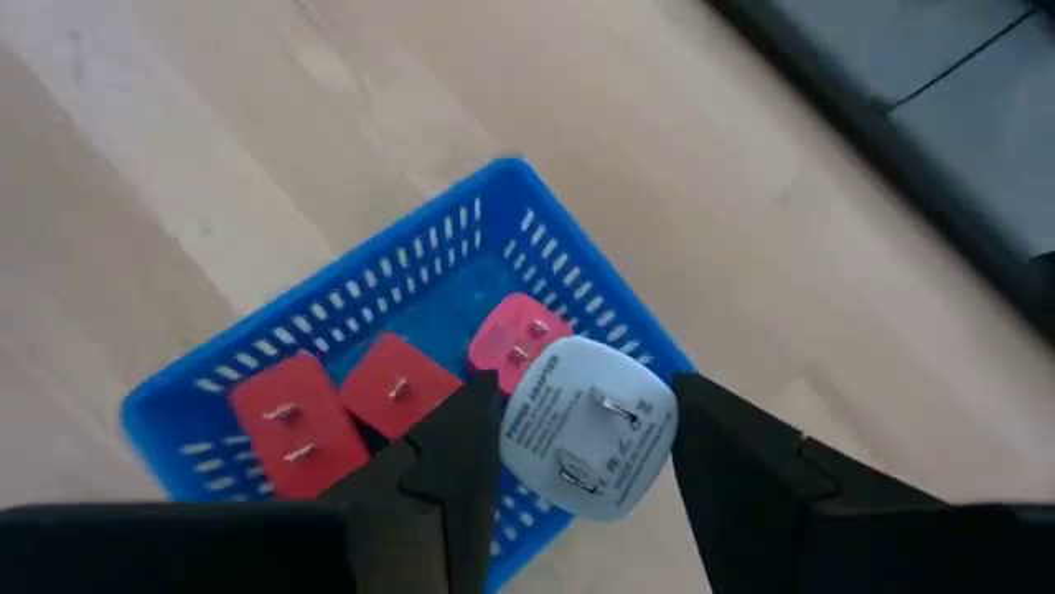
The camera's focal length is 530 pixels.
Between the blue tray located at (x=432, y=266) and the pale grey-blue plug adapter located at (x=586, y=423), the distance is 0.134m.
The width across the pale grey-blue plug adapter located at (x=586, y=423) works out to 0.030m.
